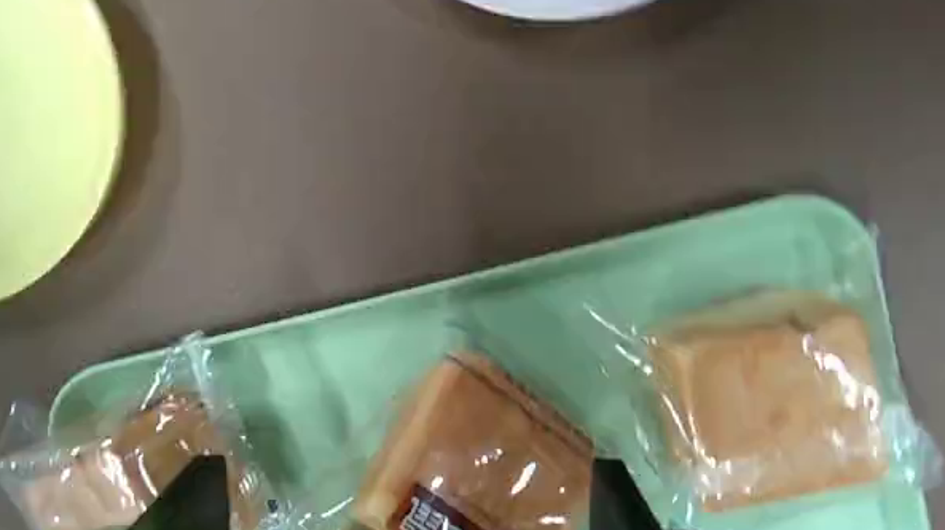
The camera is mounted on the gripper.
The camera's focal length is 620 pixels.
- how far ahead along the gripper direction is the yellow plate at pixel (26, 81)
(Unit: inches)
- ~5in
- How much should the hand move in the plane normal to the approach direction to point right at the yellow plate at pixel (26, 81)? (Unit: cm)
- Left by 18cm; up by 12cm
